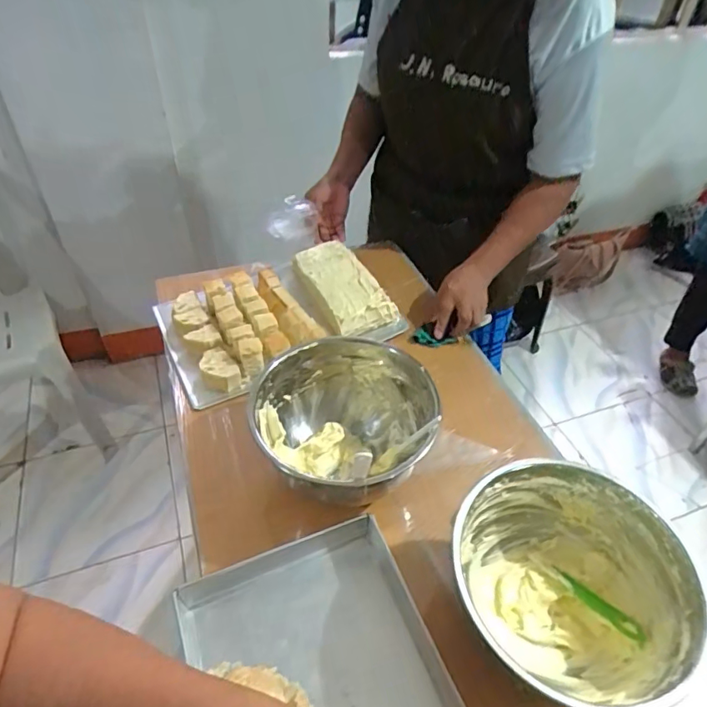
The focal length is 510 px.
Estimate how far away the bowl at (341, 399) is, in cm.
63.0
